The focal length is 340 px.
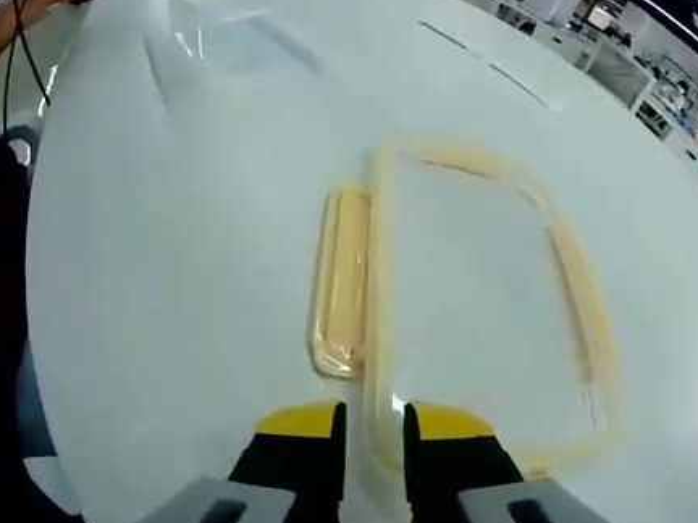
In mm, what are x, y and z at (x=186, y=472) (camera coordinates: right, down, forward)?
(-63, 79, 100)

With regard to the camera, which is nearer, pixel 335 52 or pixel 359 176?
pixel 359 176

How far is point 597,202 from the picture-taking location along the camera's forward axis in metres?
0.266

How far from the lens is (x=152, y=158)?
7.30 inches

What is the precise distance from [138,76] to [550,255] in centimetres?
38.1

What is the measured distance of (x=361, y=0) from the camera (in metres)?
0.524

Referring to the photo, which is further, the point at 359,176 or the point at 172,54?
the point at 172,54

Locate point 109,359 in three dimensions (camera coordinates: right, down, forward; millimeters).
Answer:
(-104, 42, 116)

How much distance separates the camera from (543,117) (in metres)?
0.355

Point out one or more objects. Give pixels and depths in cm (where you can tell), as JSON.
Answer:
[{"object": "white table", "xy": [163, 283], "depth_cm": 14.3}, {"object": "yellow latch", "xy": [338, 286], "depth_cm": 16.0}, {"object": "clear storage box", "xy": [236, 37]}]

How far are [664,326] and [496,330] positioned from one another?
192 millimetres

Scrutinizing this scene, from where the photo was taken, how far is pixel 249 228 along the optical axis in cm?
17.0

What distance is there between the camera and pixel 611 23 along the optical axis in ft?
11.083

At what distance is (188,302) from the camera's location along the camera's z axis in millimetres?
140

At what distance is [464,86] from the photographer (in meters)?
0.342

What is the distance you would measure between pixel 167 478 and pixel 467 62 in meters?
0.536

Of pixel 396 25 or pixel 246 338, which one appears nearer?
pixel 246 338

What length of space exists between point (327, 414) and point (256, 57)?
0.326 m
